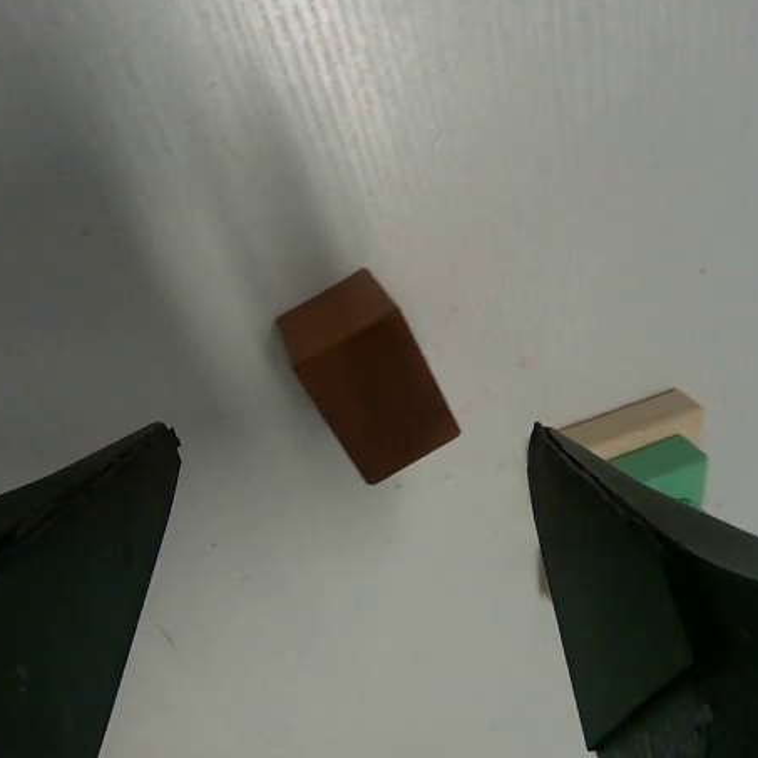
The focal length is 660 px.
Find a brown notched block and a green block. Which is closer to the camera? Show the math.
Brown notched block: at (362, 368), depth ≈ 15.9 cm
Green block: at (670, 466), depth ≈ 21.5 cm
Depths: 15.9 < 21.5
Answer: brown notched block
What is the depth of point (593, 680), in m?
0.10
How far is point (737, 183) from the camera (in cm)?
20.3
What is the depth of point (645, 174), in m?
0.19
